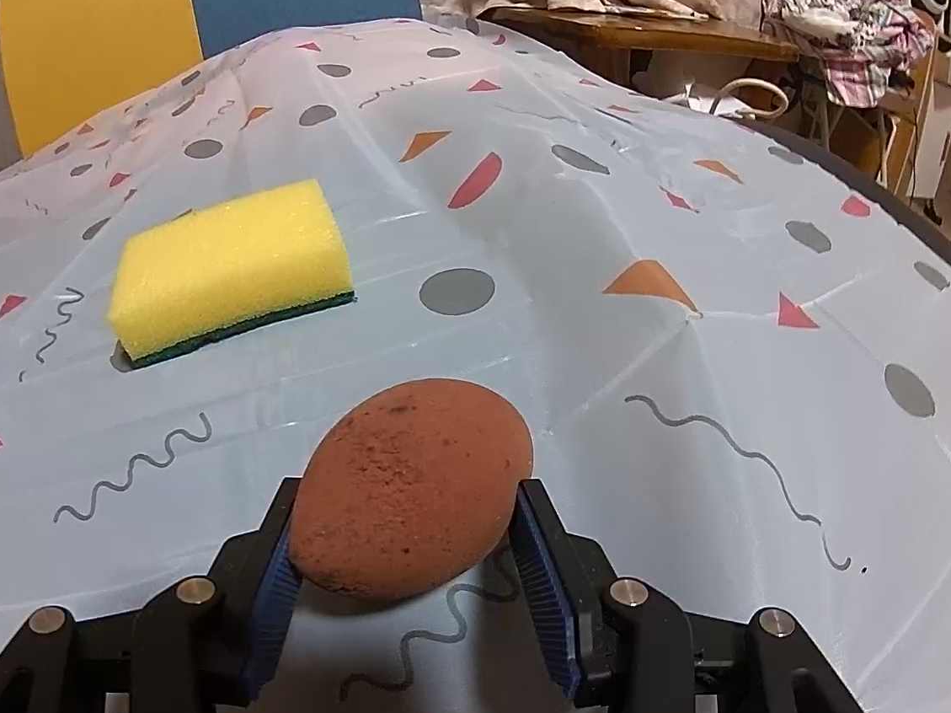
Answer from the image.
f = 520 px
The brown oval sponge near [414, 485] measures 46 millimeters across.
Measured in 3D, the distance from the yellow sponge near [233, 270] to the patterned tablecloth near [667, 291] is 160 millimeters.
The distance from the camera to the brown oval sponge near [414, 485] comes out to 103 millimeters.
In this photo, of the patterned tablecloth near [667, 291] and the yellow sponge near [233, 270], the one closer to the camera is the patterned tablecloth.
